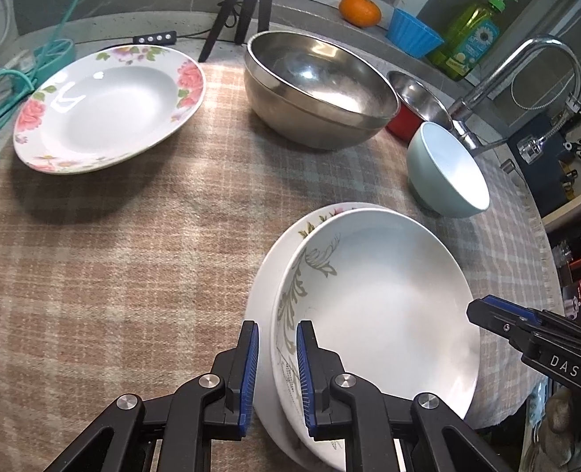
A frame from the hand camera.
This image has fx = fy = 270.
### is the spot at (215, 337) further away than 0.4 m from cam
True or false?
False

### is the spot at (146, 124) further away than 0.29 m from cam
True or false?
False

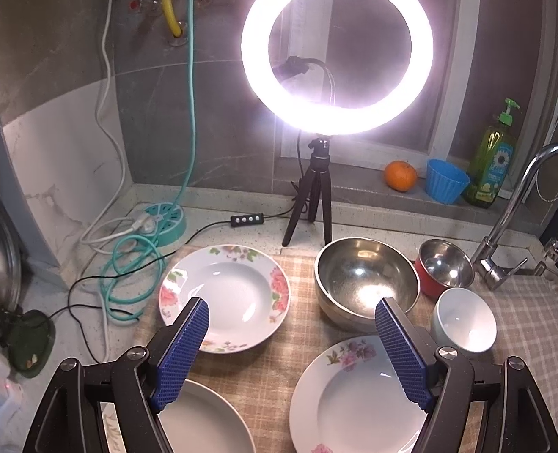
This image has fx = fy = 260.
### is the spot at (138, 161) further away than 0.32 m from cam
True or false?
True

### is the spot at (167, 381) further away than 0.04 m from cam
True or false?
True

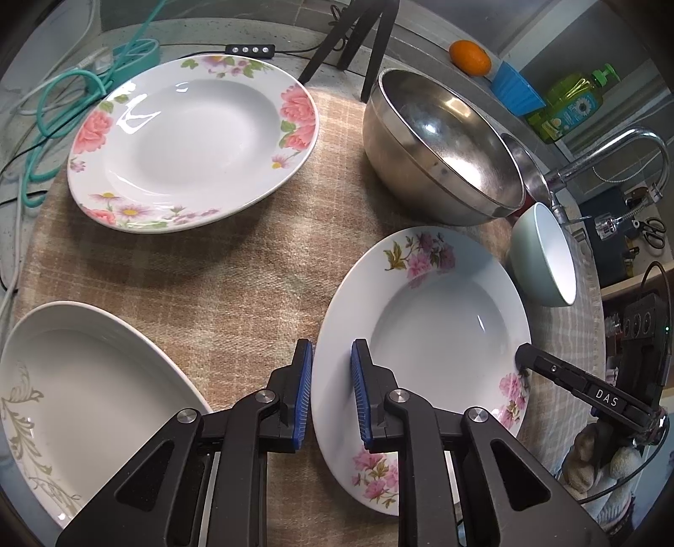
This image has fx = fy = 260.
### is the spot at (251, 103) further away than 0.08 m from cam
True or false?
True

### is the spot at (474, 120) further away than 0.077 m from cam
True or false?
True

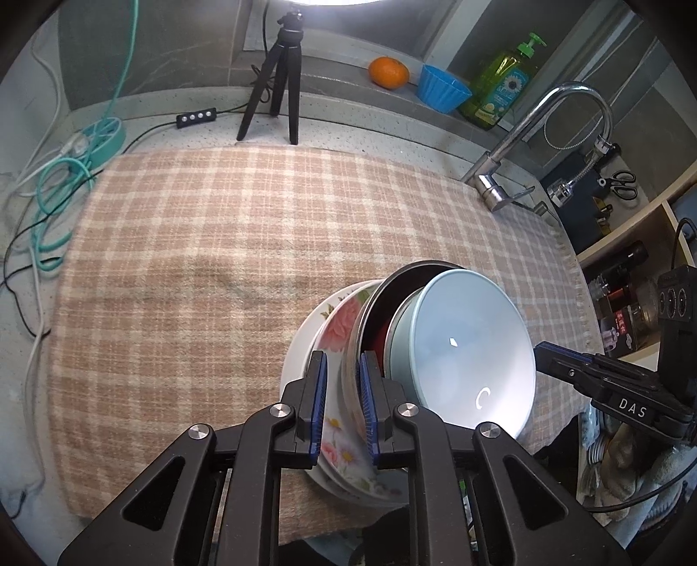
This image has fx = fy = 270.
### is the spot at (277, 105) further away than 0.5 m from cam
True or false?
False

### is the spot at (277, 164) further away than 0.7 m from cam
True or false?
False

